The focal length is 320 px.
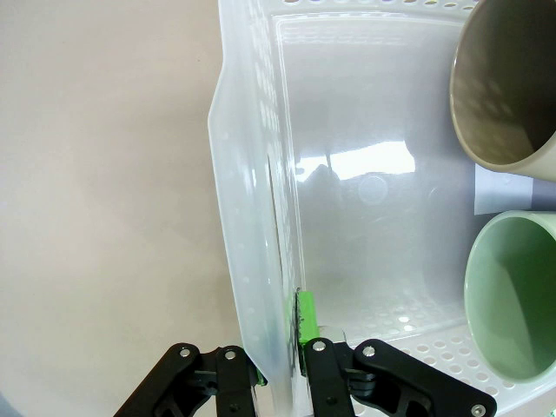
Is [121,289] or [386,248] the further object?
[121,289]

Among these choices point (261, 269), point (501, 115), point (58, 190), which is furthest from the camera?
point (58, 190)

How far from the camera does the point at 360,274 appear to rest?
166 millimetres

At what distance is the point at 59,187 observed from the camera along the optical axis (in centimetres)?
17.4

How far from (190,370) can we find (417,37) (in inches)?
7.03

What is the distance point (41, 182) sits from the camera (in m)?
0.175

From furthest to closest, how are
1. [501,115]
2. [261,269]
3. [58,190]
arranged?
[58,190] > [501,115] > [261,269]

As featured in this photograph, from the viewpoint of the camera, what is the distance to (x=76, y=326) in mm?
204

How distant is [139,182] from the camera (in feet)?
0.558

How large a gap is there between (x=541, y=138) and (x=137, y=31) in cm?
24.6

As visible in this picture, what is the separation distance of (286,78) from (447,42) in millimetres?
91

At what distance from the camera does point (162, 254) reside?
181 mm

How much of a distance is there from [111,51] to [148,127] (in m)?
0.055

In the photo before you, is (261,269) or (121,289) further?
(121,289)

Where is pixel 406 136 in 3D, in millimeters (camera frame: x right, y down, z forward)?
(64, -38, 146)

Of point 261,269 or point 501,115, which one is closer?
point 261,269

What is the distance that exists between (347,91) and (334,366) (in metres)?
0.119

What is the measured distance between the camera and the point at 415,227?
0.158 m

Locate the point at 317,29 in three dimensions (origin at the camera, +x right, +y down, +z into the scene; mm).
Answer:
(19, -89, 134)

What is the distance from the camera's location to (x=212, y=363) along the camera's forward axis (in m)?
0.091

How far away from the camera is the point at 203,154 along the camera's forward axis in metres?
0.163

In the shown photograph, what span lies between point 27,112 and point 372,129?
22.4 cm

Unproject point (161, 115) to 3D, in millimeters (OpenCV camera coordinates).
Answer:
(-64, -53, 159)
